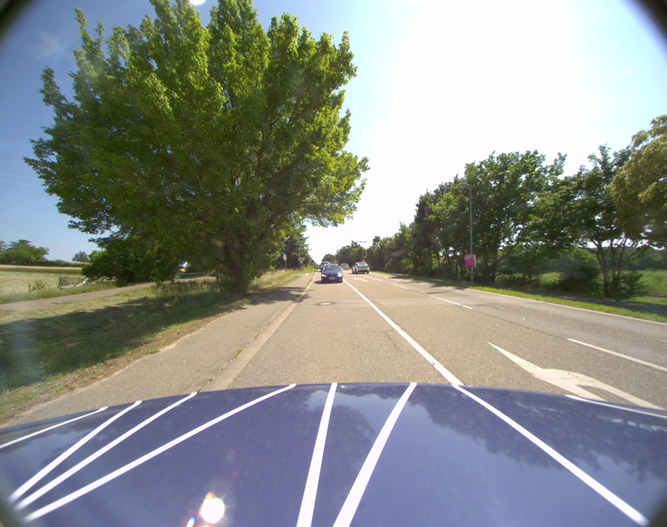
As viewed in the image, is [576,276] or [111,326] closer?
[111,326]

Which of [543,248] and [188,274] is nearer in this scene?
[543,248]

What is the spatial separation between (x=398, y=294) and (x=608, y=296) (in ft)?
34.7

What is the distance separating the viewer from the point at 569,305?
29.0 feet

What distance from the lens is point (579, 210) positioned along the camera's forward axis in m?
12.2

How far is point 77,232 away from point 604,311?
19.8m

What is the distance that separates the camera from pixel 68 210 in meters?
8.22

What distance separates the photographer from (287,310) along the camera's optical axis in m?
8.68

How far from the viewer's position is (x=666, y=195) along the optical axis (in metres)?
7.91

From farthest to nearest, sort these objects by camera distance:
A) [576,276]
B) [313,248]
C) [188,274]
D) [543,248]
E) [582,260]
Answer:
[313,248] > [188,274] > [543,248] > [582,260] > [576,276]

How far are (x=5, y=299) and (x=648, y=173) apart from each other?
4065 centimetres

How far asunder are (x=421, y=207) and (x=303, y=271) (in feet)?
80.6

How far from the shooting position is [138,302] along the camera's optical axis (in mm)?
17431

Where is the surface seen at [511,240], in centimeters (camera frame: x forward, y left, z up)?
(2011, -1516, 219)

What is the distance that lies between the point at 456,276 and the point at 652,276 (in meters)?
16.3

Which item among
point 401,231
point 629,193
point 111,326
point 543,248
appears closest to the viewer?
point 629,193

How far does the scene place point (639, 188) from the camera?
377 inches

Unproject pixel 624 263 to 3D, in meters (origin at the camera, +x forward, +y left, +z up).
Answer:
(12.18, -15.09, 0.15)

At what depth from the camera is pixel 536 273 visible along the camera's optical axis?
1686 cm

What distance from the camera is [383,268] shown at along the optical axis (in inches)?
2029

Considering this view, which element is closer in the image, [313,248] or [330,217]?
[330,217]

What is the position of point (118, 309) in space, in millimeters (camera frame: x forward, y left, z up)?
(14556, 13455, -2705)

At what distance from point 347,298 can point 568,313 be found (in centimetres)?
778
